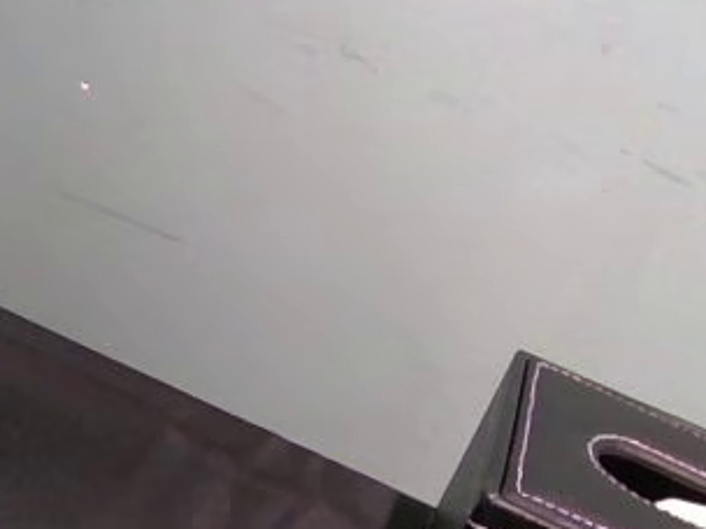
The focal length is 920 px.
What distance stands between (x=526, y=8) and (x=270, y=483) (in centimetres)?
40.0

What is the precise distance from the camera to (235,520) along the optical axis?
0.347 m

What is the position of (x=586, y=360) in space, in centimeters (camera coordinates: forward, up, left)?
(70.4, -7.3, -17.1)

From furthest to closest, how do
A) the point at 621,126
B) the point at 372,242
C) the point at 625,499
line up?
the point at 372,242 → the point at 621,126 → the point at 625,499

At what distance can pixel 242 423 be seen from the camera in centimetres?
41.7

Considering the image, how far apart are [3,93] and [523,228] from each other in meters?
0.421

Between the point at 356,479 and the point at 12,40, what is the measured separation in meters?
0.494

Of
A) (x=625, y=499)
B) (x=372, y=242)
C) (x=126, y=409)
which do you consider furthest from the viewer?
(x=372, y=242)

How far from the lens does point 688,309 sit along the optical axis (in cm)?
68.0

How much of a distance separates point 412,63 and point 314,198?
11.9cm

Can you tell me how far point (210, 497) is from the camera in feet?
1.168

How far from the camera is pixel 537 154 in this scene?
670 mm

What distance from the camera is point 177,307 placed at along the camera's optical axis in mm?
754

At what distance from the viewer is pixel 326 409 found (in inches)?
29.75

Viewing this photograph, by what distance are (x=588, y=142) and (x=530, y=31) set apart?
0.085 m

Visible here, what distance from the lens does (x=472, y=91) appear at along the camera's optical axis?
667 mm

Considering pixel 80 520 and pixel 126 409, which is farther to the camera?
pixel 126 409

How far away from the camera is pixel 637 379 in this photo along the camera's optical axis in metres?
0.701

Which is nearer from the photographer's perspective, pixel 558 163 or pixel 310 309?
pixel 558 163

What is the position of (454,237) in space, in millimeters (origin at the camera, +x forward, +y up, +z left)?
(696, 18, -72)

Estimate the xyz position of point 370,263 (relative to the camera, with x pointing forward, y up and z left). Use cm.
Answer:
(71.3, -0.1, -1.2)

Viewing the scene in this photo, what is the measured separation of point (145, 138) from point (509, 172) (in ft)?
0.908

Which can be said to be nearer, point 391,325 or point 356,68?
point 356,68
